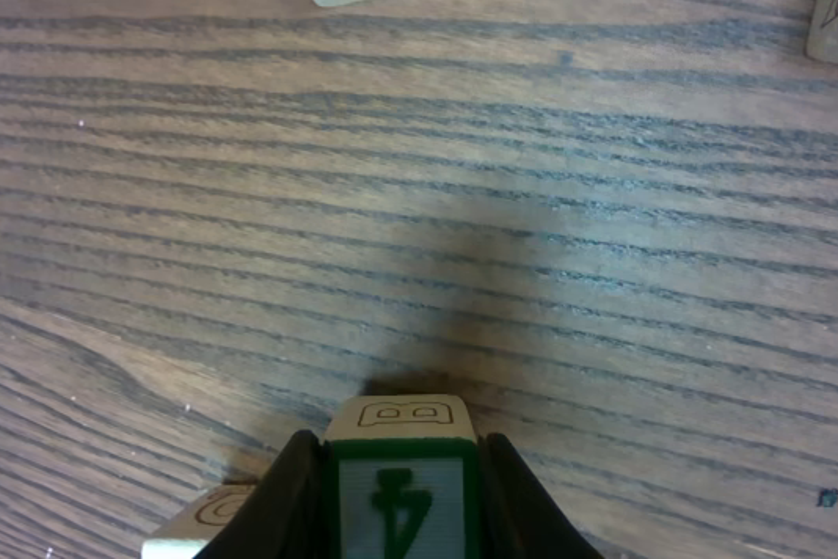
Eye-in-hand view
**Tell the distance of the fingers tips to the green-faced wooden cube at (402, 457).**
about 0.5 in

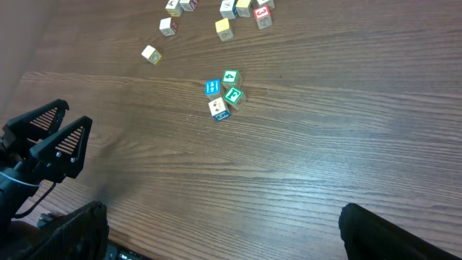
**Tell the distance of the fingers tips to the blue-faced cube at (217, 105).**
about 14.3 in

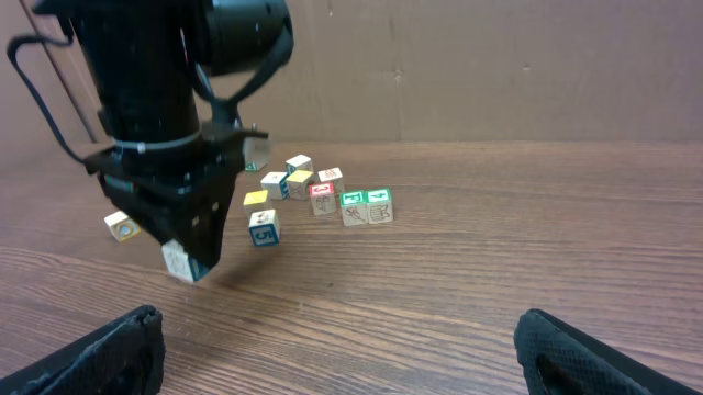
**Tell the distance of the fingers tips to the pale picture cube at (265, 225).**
about 13.2 in

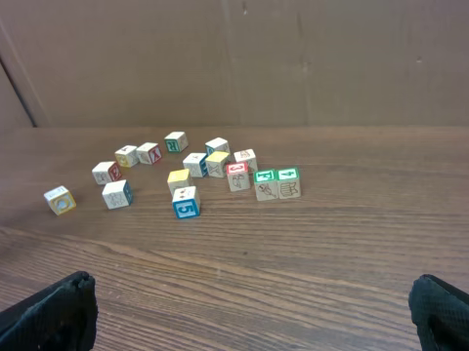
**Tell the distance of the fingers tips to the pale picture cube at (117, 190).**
about 16.6 in

